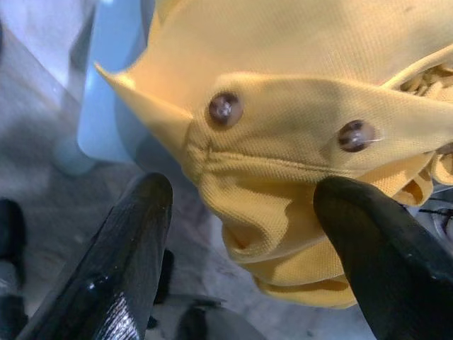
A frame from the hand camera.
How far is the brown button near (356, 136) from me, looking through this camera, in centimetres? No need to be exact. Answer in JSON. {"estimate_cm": 9}
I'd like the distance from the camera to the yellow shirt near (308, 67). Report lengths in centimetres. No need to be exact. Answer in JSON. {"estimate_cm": 9}
